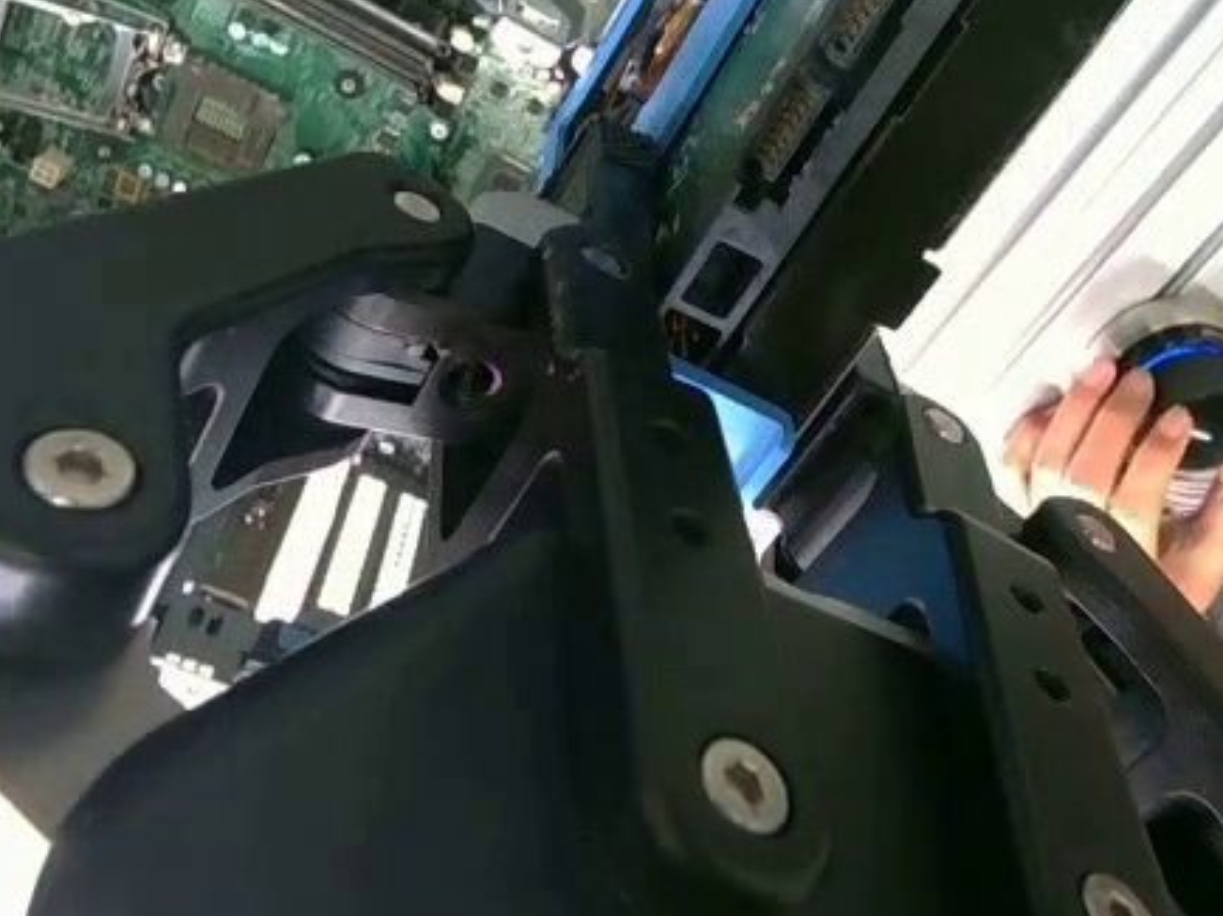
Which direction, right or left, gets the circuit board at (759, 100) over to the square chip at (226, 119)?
left
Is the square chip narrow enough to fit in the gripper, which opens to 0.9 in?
nope
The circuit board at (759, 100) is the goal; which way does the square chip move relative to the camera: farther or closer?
closer
